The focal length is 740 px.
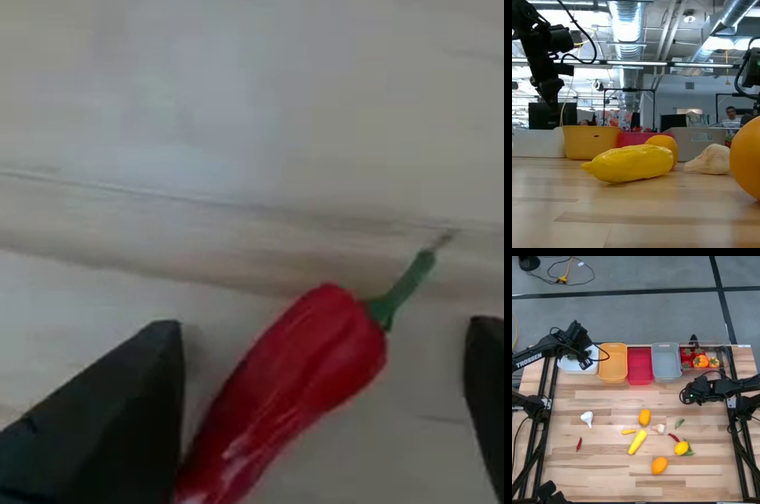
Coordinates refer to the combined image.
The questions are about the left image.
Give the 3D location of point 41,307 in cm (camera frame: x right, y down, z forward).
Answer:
(-3.3, 0.9, 11.5)

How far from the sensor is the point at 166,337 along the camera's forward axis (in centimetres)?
9.9

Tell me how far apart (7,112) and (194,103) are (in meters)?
0.03

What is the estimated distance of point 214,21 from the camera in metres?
0.11

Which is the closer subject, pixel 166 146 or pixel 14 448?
pixel 14 448

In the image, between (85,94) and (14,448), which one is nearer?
(14,448)

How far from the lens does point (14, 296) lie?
116 mm

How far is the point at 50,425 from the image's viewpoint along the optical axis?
0.07 metres

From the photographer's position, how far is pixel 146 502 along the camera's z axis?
0.279ft

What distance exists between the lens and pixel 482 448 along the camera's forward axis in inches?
3.96

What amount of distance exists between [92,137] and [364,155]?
0.139 feet

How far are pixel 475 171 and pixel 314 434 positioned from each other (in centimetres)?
4.6

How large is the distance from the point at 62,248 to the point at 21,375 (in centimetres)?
2.1

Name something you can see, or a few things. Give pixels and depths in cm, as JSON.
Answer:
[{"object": "green stalk", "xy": [405, 286], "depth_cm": 10.9}]

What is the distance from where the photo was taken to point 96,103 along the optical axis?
115 millimetres

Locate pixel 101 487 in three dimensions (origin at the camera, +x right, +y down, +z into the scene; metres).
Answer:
(-0.014, 0.022, 0.070)

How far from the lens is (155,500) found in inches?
3.53
